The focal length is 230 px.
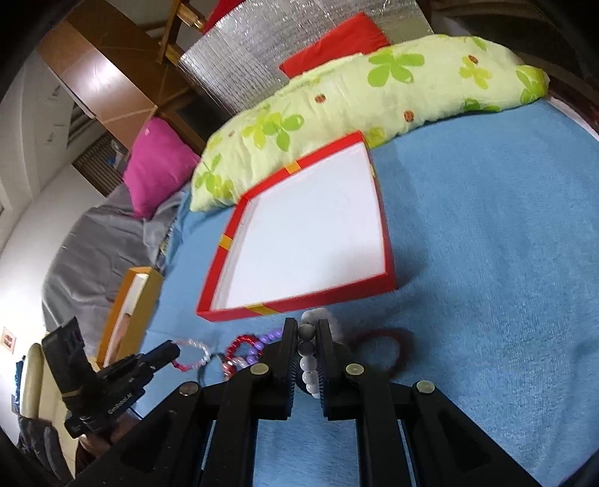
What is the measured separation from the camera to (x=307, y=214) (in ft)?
1.022

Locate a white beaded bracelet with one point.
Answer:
(309, 362)

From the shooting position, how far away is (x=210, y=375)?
0.260 metres

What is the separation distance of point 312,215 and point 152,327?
482 millimetres

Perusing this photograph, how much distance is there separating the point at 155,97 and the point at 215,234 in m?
0.819

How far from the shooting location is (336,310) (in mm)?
207

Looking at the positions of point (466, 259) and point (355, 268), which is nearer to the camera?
point (466, 259)

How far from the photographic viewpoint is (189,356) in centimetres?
30.9

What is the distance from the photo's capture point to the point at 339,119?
312 millimetres

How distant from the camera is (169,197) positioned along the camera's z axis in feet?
2.596

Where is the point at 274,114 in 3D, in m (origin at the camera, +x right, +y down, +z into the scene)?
(-0.054, -0.283, 0.364)

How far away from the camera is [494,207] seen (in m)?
0.159

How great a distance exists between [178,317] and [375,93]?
522mm

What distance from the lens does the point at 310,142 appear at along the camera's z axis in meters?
0.361

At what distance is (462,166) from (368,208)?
0.430ft

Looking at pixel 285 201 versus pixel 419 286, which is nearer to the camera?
pixel 419 286

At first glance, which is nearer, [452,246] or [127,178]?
[452,246]

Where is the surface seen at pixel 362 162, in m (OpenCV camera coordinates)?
(0.086, -0.149, 0.305)
